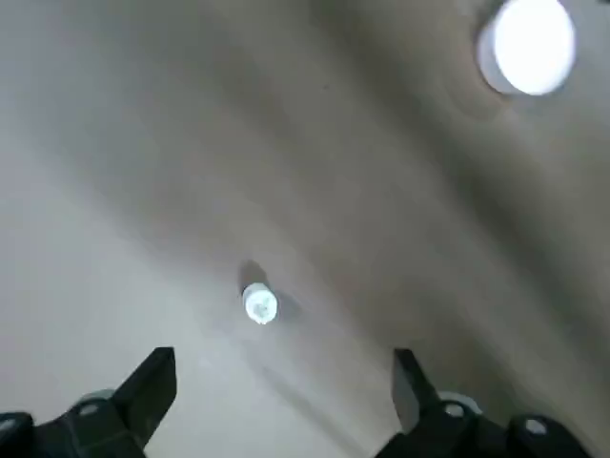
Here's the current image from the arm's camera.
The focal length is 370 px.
Depth to the vitamin box seen at (258, 305), please. A rough figure will do.

I'd say 0.39 metres.

Which way is the vitamin box seen at (258, 305) from the fingertips, left or right, and how far? A rough figure will do.

0.05 metres left.

